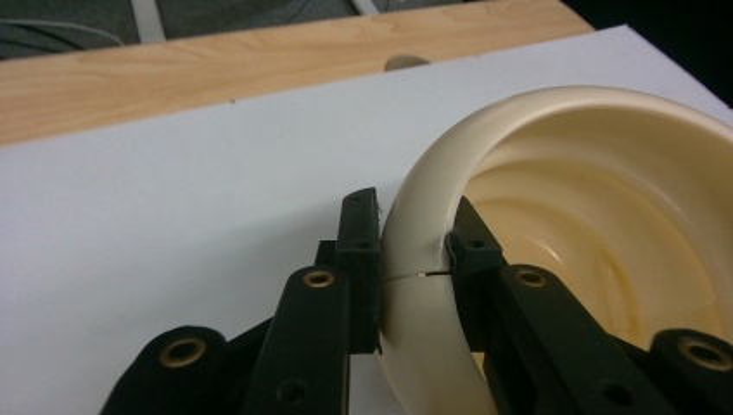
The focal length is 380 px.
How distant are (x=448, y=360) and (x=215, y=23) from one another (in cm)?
147.8

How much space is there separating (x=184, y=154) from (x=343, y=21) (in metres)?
0.207

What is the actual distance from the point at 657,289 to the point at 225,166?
196 millimetres

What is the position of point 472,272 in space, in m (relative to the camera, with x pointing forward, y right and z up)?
(0.064, 0.018, -0.011)

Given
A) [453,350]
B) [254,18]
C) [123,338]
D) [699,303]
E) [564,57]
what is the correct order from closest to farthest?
1. [453,350]
2. [699,303]
3. [123,338]
4. [564,57]
5. [254,18]

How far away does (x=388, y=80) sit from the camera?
27.3cm

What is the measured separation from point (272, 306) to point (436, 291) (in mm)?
123

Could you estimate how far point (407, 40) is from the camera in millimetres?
339

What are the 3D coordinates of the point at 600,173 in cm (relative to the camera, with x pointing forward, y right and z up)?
(10.5, 6.6, 1.0)

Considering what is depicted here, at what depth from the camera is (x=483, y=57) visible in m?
0.310

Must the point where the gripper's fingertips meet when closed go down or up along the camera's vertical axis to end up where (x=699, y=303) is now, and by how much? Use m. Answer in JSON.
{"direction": "down", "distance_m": 0.018}

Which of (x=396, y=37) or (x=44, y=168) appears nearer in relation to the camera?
(x=44, y=168)

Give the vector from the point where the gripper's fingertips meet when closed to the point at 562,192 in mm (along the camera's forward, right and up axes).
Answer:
(3, 51, 12)

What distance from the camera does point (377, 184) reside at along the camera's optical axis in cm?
22.1

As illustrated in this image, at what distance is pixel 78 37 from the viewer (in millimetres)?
1131

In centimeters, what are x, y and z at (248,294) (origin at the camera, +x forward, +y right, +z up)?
(17.3, -5.5, -4.0)

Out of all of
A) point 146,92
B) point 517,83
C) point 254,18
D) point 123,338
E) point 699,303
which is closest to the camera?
point 699,303

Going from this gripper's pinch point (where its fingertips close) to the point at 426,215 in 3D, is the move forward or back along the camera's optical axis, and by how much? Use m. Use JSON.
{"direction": "back", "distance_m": 0.041}

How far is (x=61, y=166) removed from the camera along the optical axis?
0.625 ft

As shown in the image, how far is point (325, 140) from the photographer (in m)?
0.231

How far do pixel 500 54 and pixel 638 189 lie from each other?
253 mm

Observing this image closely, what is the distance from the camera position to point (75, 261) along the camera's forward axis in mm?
167

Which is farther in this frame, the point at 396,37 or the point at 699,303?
the point at 396,37

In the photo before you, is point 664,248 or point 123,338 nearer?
point 664,248

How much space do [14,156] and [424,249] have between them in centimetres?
22.6

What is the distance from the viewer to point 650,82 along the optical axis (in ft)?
1.101

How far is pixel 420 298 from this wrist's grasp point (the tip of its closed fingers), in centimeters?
4.7
